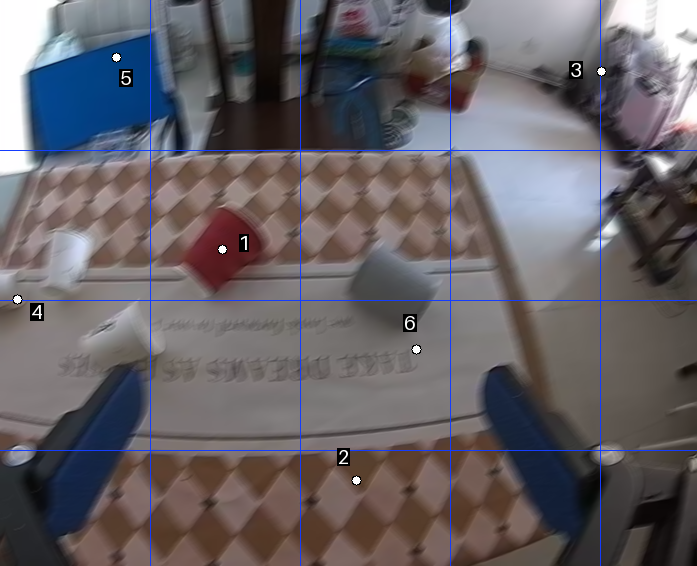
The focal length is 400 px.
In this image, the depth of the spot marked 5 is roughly 953 mm.
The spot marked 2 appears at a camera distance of 457 mm.
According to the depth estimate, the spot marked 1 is 515 mm from the camera.
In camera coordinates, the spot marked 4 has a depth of 467 mm.
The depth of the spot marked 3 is 2337 mm.
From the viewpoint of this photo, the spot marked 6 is 557 mm away.
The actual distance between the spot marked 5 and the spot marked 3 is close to 3185 mm.
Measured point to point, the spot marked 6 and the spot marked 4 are 613 mm apart.
